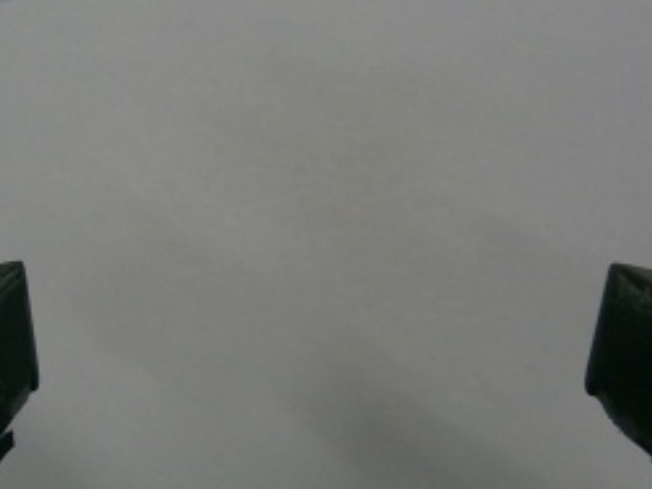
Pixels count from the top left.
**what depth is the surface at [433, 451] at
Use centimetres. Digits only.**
15.0

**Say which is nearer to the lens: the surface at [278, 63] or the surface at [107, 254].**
surface at [107, 254]

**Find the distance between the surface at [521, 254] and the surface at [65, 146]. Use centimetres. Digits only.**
15.0

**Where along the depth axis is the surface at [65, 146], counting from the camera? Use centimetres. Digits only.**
18.4

